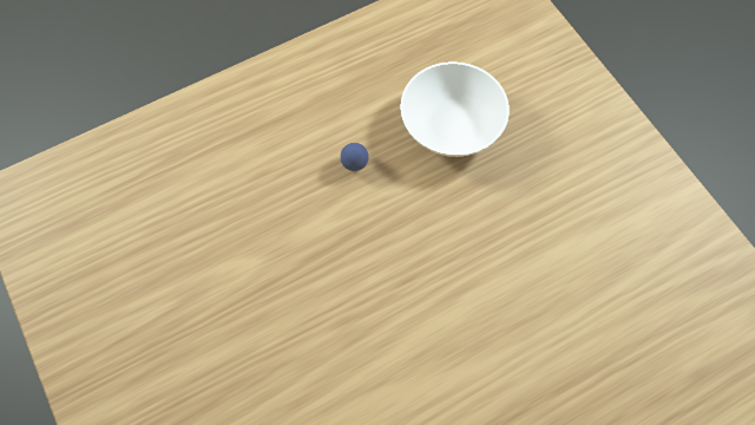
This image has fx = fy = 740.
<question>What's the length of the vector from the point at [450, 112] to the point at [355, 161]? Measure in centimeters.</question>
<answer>16.8 centimeters.</answer>
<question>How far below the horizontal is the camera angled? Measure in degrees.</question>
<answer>66 degrees.</answer>
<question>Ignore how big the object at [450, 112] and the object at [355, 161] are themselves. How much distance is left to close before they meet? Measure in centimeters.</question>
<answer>6.3 centimeters.</answer>
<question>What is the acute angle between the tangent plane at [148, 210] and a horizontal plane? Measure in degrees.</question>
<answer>0 degrees.</answer>
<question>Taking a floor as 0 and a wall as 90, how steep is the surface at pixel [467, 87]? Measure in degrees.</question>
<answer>46 degrees.</answer>
